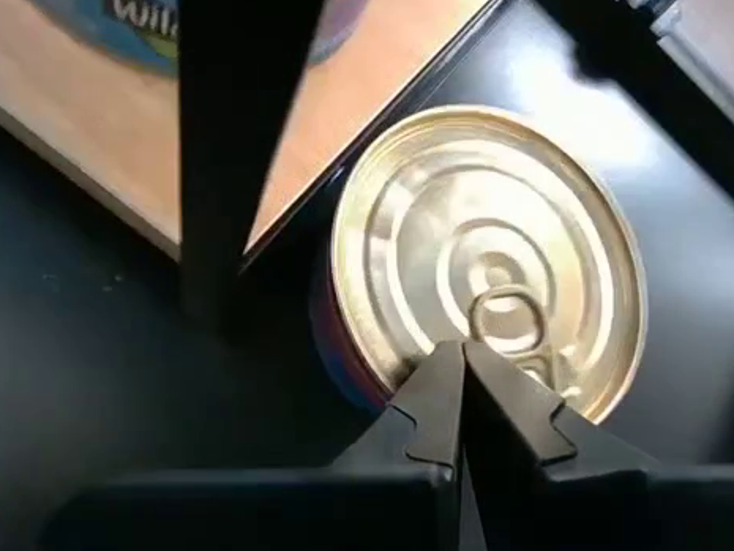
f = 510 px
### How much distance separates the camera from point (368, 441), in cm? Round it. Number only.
7

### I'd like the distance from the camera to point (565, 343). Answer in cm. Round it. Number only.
12

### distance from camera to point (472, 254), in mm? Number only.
123

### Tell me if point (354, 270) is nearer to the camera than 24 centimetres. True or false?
true

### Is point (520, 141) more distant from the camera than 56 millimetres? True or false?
true

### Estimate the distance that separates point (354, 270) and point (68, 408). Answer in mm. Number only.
75

